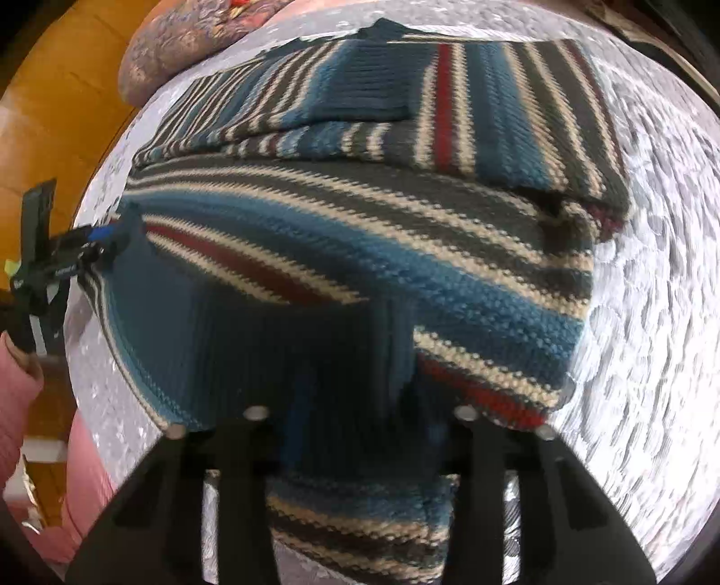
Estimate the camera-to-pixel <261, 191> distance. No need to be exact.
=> Roughly 17 cm
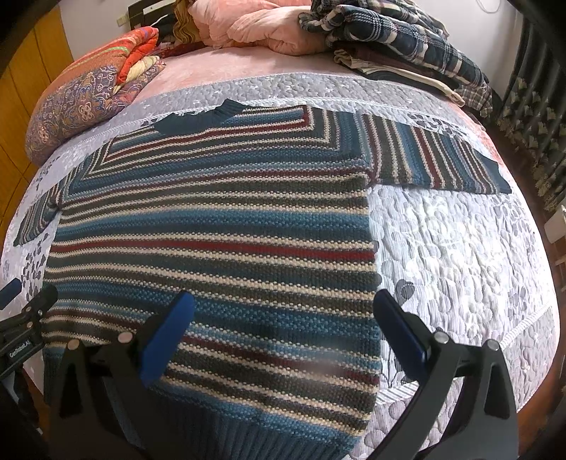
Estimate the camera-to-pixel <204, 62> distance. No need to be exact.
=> Roughly 60 cm
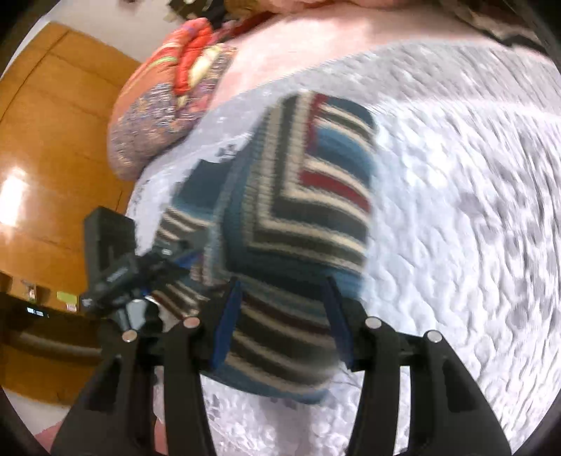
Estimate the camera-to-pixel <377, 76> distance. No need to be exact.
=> Roughly 22 cm
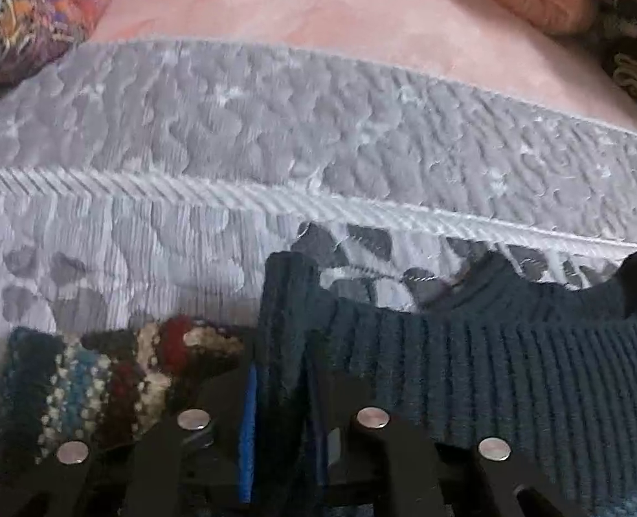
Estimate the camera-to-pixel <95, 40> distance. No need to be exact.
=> Roughly 24 cm
